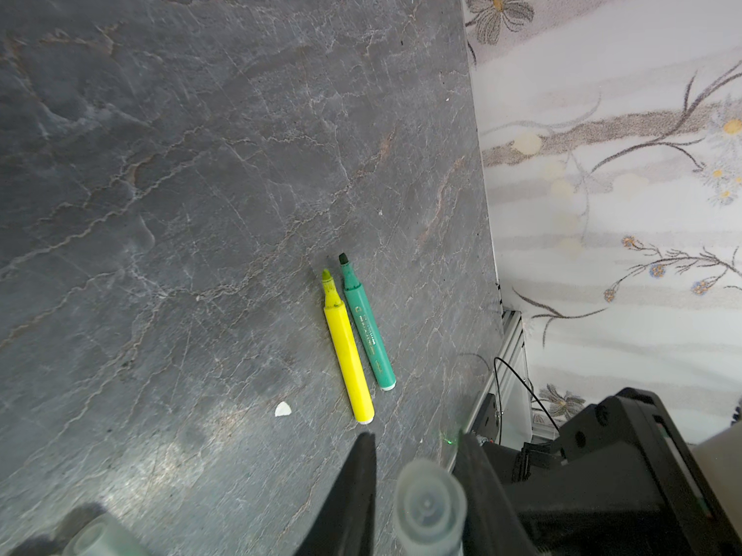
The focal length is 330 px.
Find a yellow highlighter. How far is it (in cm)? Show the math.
Location: (334, 309)
Edge pixels: (323, 270), (367, 423)
Apparent size = √((367 − 323)² + (423 − 270)²) = 159 px
Real size ≈ 12.0 cm
Distance = focal length × real size ÷ apparent size = 330 × 12.0 ÷ 159 = 24.9 cm
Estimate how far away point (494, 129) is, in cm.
58.2
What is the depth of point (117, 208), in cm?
14.1
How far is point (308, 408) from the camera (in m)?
0.23
